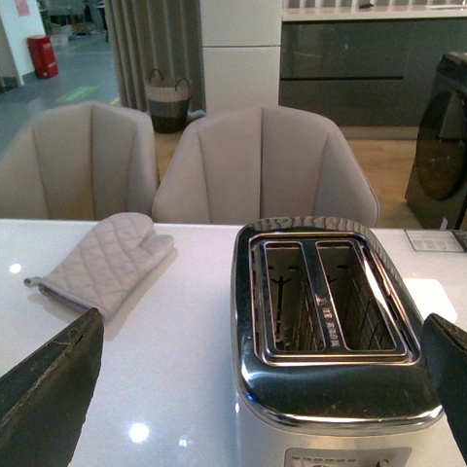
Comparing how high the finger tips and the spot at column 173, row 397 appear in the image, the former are higher.
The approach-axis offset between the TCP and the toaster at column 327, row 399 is 3.6 inches.
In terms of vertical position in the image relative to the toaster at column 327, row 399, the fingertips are further up.
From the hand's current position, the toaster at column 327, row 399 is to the right.
